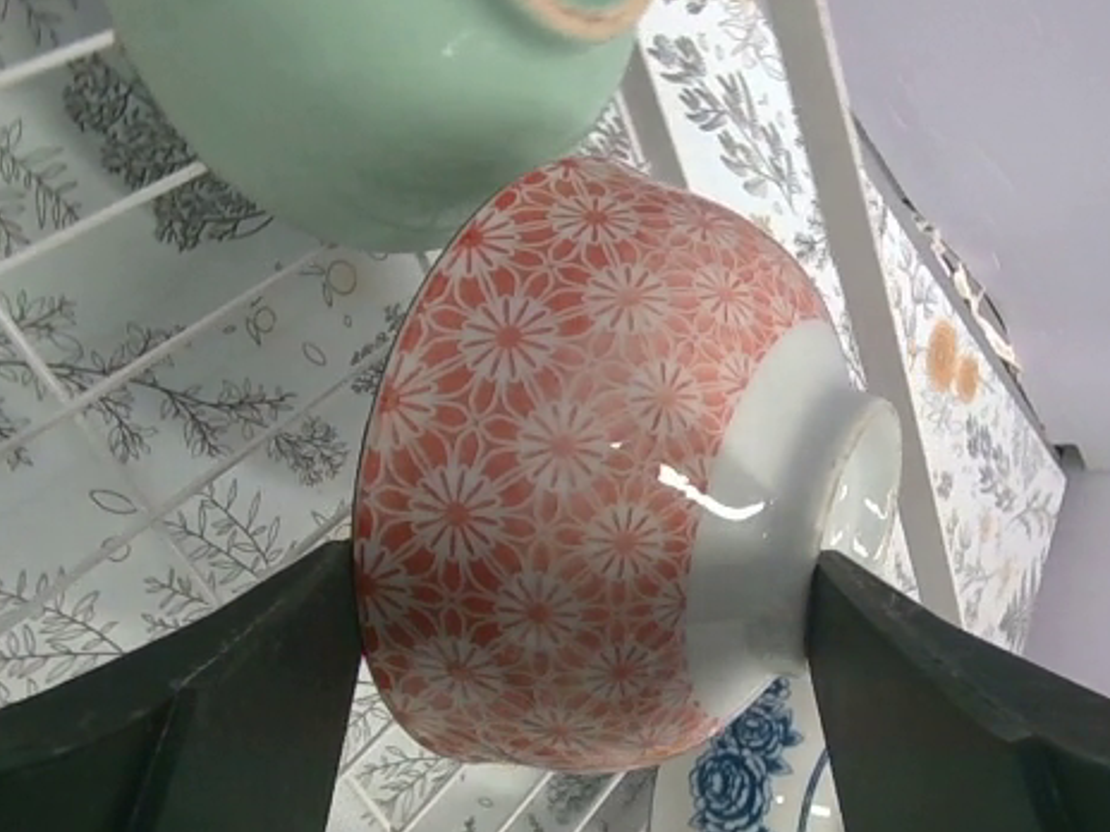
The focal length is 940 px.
In a selfie-style mirrored version of this photo, is the plain pale green bowl at 367,49 on the left side?
[a] yes
[b] no
[b] no
After a vertical flip (top swapped with bottom), which half of the image would the part of the plain pale green bowl at 367,49 be in, left or right?
[a] left
[b] right
[a] left
